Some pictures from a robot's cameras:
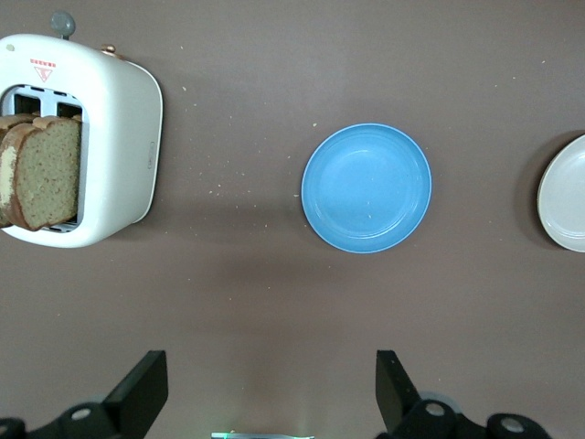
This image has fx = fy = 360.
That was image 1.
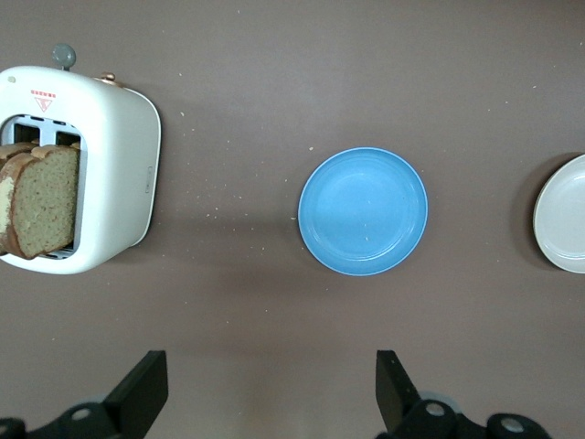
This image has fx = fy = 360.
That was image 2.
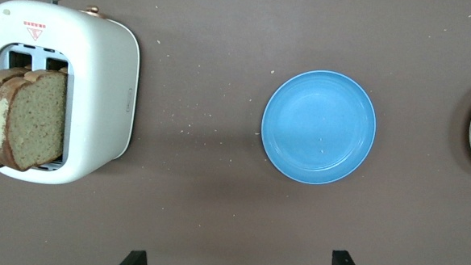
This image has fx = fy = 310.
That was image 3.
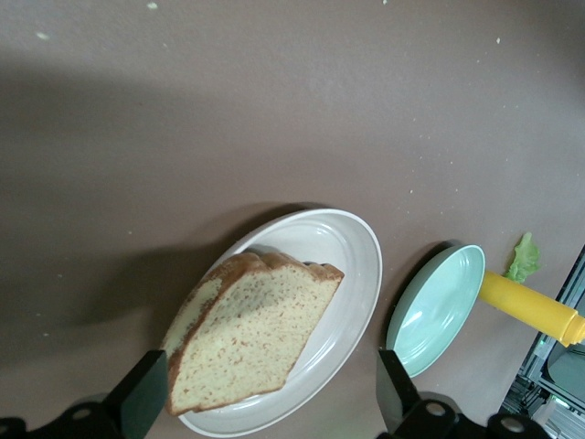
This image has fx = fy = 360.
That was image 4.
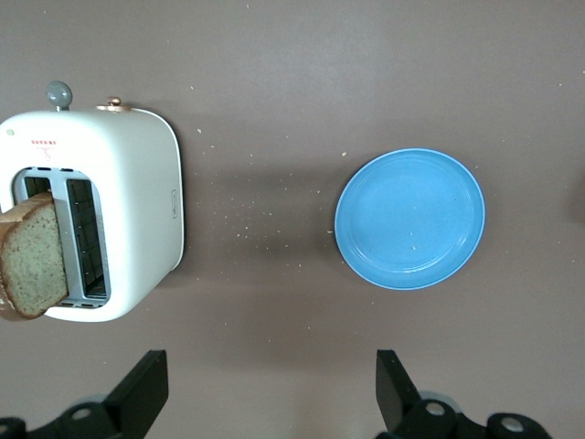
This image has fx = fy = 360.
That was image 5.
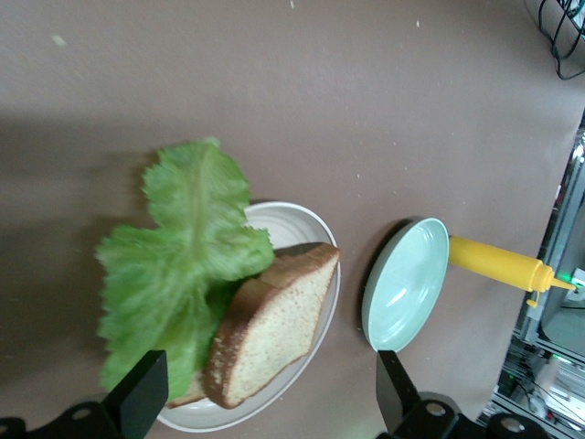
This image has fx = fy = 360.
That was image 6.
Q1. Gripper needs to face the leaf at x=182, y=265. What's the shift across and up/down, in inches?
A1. I'd say 2.2 inches left and 1.3 inches up.

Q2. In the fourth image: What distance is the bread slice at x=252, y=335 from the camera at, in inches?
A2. Approximately 9.3 inches.

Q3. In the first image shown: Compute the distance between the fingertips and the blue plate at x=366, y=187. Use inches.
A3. The gap is 16.6 inches.

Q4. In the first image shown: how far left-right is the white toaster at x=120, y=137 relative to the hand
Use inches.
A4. That's 7.3 inches left.

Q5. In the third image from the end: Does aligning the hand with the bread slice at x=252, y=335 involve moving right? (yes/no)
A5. No.

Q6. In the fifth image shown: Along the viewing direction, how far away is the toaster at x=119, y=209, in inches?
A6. Maybe 13.5 inches.

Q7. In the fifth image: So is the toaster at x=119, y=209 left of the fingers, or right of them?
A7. It's left for the toaster at x=119, y=209.

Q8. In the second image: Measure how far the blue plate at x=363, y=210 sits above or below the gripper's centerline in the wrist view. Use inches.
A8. Offset is 1.9 inches up.

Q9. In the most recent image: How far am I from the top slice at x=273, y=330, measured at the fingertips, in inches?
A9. About 3.2 inches from the top slice at x=273, y=330.

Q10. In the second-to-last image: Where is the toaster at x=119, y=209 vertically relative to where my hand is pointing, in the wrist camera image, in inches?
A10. Target offset 2.3 inches up.

